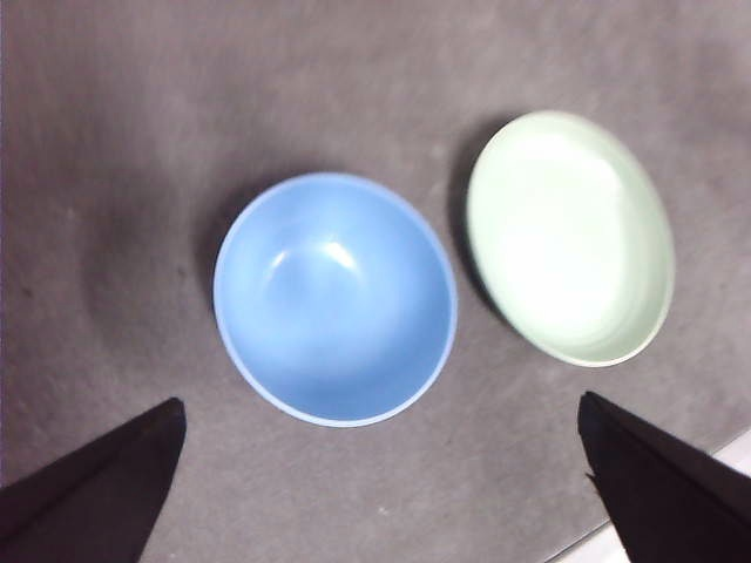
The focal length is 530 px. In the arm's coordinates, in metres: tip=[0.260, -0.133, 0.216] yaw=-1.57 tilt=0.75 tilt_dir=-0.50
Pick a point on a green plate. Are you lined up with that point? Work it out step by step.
Green plate: at (573, 237)
Where the gripper would land if it went straight down: (242, 430)
Offset right in the image ≈ 0.252 m
Offset up in the image ≈ 0.150 m
Image right, in the arm's axes = (cos(yaw), sin(yaw)) = (cos(-1.57), sin(-1.57)) = (0.001, -1.000)
Image up, in the arm's axes = (-sin(yaw), cos(yaw)) = (1.000, 0.001)
Move = offset right × image right + offset up × image up = 0.252 × (0.001, -1.000) + 0.150 × (1.000, 0.001) = (0.150, -0.252) m
New position = tip + move = (0.260, -0.133) + (0.150, -0.252) = (0.410, -0.385) m
Length of the move = √(0.150² + (-0.252)²) = 0.293 m
Lined up (within 0.02 m)? 0.293 ≥ 0.02, so no
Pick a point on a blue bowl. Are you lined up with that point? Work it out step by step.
Blue bowl: at (333, 299)
Where the gripper would land if it went straight down: (242, 430)
Offset right in the image ≈ 0.049 m
Offset up in the image ≈ 0.078 m
Image right, in the arm's axes = (cos(yaw), sin(yaw)) = (cos(-1.57), sin(-1.57)) = (0.001, -1.000)
Image up, in the arm's axes = (-sin(yaw), cos(yaw)) = (1.000, 0.001)
Move = offset right × image right + offset up × image up = 0.049 × (0.001, -1.000) + 0.078 × (1.000, 0.001) = (0.078, -0.049) m
New position = tip + move = (0.260, -0.133) + (0.078, -0.049) = (0.338, -0.182) m
Length of the move = √(0.078² + (-0.049)²) = 0.092 m
Lined up (within 0.02 m)? 0.092 ≥ 0.02, so no
